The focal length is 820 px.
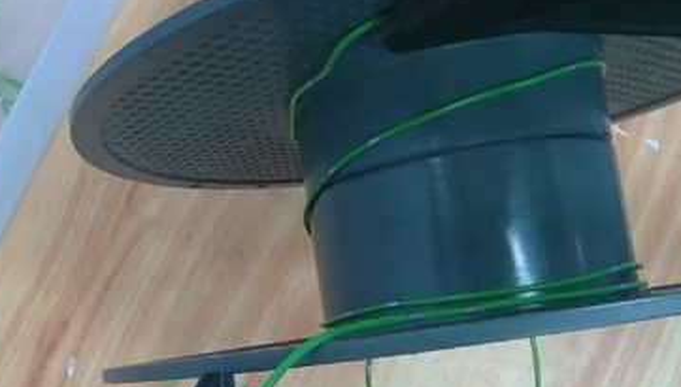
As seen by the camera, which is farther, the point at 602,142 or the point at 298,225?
the point at 298,225

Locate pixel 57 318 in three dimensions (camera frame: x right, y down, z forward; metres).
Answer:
(-0.139, 0.060, 0.383)

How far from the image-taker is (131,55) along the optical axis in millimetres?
159

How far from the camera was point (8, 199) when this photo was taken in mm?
380

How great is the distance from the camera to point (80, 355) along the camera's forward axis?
1.249 feet

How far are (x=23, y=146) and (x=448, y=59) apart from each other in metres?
0.253

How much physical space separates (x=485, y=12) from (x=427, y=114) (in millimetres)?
39

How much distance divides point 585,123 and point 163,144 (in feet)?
0.336

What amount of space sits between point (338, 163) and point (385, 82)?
0.077ft

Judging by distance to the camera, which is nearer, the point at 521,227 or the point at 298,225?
the point at 521,227

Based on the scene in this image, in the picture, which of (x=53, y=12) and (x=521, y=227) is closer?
(x=521, y=227)

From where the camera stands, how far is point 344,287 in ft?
0.663

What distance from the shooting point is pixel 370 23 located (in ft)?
0.549

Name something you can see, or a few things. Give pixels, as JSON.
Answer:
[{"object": "cable strand", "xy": [293, 363]}]

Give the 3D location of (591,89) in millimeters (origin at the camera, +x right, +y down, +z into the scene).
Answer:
(57, -23, 201)

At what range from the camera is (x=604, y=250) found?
0.624 ft

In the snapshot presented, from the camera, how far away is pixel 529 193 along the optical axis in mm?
187

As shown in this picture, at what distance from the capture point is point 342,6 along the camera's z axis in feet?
0.519
